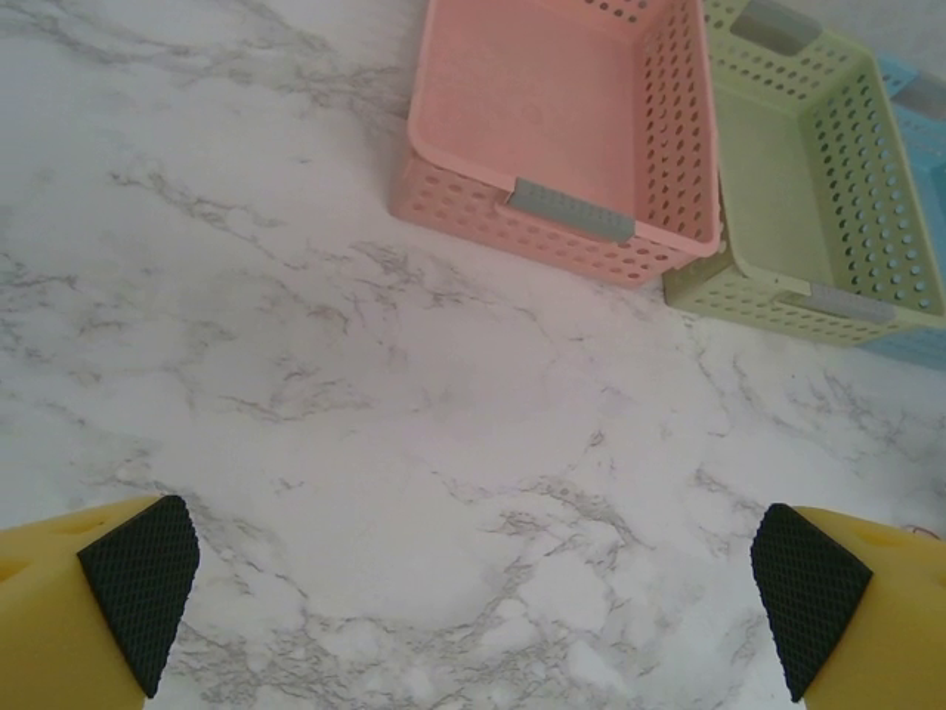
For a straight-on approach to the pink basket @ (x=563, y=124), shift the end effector 0.07 metres right and 0.01 metres up.
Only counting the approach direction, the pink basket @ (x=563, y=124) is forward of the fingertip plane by 0.43 metres.
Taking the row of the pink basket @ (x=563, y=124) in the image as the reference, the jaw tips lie below it.
